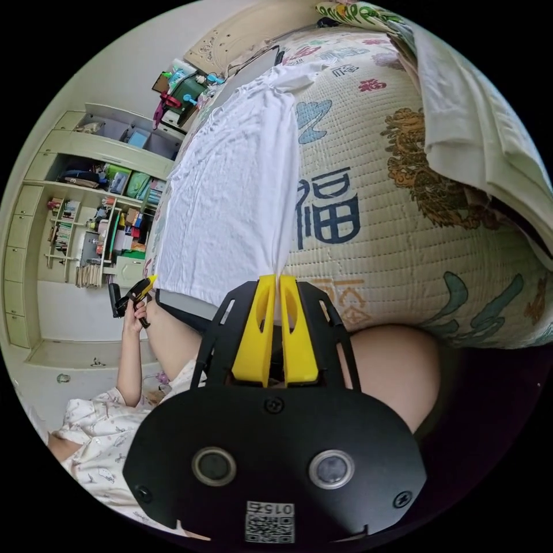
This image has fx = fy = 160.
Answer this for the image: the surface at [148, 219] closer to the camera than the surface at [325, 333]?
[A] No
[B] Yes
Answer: A
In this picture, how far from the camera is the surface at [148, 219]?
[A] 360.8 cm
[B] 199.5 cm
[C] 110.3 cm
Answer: B
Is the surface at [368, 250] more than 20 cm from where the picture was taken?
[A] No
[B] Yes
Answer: A
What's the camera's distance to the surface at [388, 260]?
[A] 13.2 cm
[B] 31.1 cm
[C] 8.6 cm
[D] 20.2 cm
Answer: A
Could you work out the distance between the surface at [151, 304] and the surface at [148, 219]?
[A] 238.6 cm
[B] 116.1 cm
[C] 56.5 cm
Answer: A
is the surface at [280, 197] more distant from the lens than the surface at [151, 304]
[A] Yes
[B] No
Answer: B
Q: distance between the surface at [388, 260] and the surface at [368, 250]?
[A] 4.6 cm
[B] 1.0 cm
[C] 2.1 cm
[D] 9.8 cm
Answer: C
